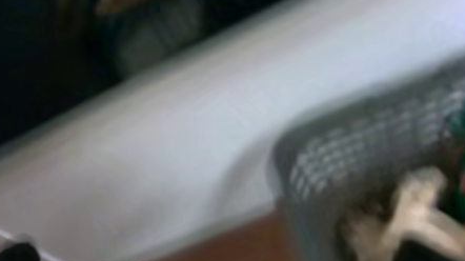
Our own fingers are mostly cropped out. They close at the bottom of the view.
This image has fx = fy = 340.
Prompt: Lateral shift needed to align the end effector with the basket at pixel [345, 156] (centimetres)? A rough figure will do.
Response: 17 cm to the right

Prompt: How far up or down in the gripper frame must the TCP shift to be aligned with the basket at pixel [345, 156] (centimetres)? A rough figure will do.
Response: 18 cm down

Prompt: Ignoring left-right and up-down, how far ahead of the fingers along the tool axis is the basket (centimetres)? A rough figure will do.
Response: approximately 37 cm

